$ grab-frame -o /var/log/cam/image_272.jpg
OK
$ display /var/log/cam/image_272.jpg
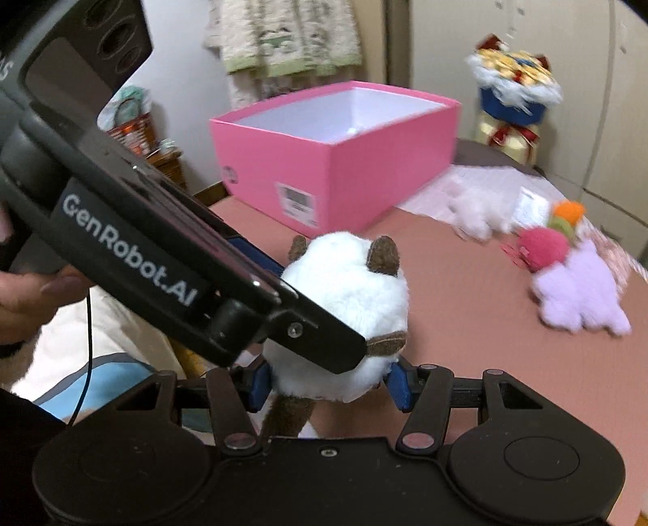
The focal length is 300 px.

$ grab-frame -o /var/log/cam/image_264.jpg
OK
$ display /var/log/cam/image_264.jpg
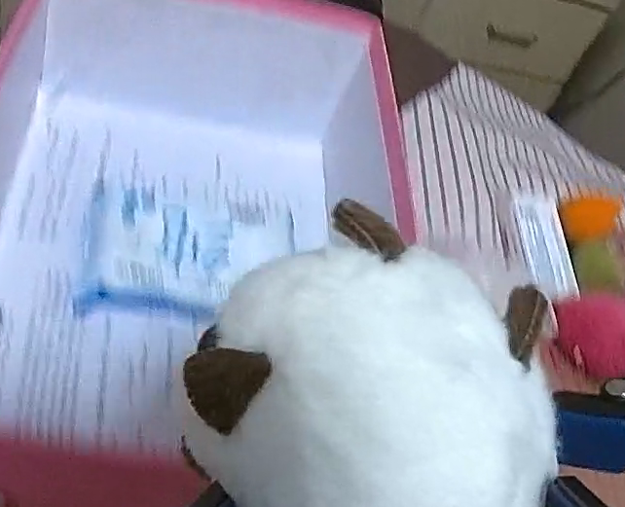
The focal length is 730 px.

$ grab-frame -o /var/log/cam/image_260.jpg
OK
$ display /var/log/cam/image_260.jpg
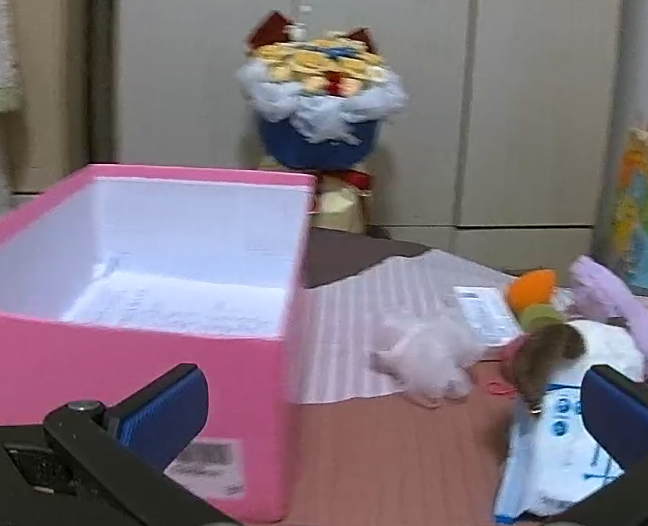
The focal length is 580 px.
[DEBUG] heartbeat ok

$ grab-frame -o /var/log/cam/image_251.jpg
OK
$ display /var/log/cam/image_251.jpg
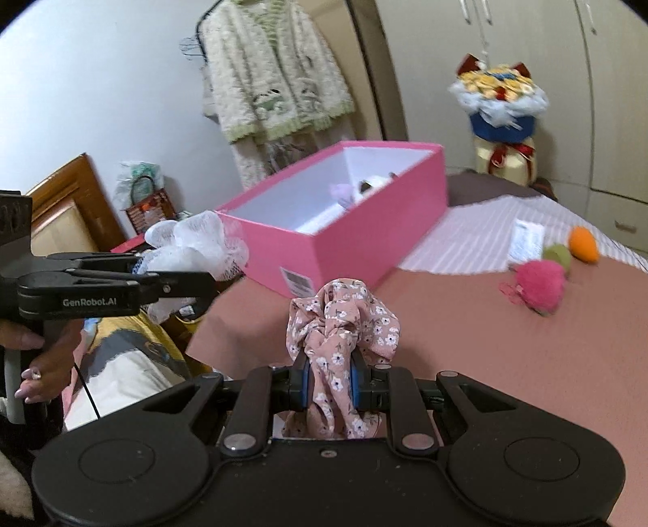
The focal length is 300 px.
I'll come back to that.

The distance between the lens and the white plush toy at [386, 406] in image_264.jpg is 11.6 centimeters.
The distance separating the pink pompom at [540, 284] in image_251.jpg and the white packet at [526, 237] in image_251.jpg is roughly 9.2 centimeters.
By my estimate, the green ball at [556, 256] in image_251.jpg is 26.7 centimeters from the camera.
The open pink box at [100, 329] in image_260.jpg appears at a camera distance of 23.0 centimeters.
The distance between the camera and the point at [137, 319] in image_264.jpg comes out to 37.5 centimeters.
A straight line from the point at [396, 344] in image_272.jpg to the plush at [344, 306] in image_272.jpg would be 2.7 centimeters long.
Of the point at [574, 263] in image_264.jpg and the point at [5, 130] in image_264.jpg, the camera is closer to the point at [5, 130] in image_264.jpg.
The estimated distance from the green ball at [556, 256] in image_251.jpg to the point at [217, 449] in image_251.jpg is 35.8 centimeters.
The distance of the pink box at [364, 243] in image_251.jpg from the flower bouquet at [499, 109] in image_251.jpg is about 58.7 centimeters.
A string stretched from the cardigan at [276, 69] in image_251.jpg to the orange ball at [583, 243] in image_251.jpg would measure 110.1 centimeters.
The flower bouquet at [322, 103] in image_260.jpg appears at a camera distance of 82.7 centimeters.
